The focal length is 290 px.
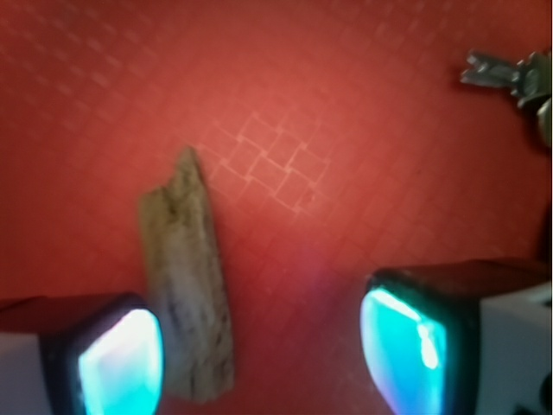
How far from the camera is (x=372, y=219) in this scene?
98 mm

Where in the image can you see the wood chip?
[188,286]

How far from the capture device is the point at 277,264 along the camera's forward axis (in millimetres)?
96

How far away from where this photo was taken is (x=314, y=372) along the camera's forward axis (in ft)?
0.32

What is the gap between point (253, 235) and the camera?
96 mm

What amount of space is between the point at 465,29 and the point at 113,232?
0.487ft

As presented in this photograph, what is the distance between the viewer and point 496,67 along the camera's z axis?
3.79 inches

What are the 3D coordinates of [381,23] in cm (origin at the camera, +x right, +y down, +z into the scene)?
(4.3, -6.8, 9.8)

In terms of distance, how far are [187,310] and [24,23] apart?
4.72 inches

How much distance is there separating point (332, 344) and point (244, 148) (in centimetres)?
7.4

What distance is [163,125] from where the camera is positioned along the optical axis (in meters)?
0.10

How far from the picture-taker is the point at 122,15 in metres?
0.09

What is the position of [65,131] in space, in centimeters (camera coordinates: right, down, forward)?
(-6.7, -2.7, 9.3)

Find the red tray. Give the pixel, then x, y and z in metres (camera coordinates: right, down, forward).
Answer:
[363,121], at (0.035, -0.031, 0.097)

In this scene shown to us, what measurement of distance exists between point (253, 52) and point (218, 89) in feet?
0.06

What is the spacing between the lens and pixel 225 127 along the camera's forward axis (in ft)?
0.31
